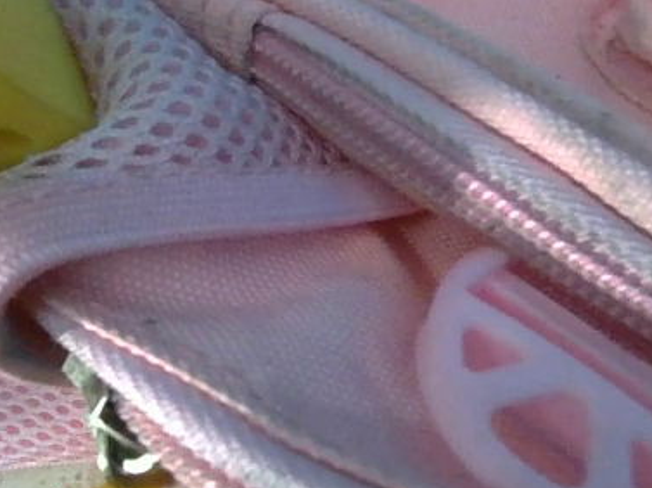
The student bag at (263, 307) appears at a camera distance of 0.07 m.
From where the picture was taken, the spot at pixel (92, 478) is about 0.13 m away.
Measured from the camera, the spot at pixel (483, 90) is 0.08 m away.
